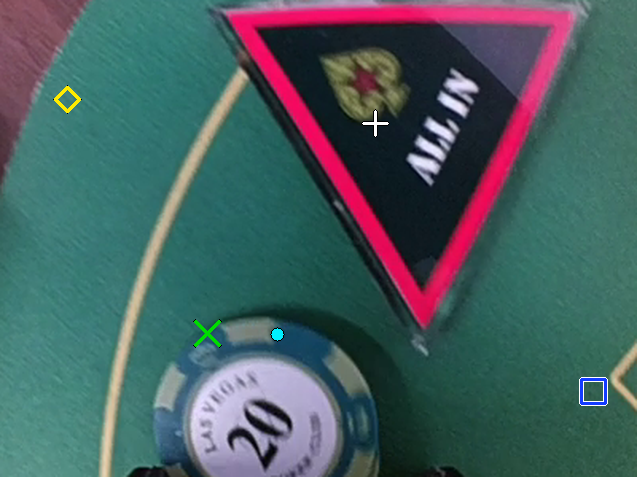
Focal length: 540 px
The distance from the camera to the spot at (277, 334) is 3.6 in.
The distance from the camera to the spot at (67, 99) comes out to 3.8 in.
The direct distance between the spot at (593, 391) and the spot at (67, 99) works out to 4.7 in.
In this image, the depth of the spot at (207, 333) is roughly 3.6 in.
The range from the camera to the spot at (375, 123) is 3.3 in.
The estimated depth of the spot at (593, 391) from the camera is 3.8 in.
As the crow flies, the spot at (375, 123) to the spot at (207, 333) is 1.8 in.
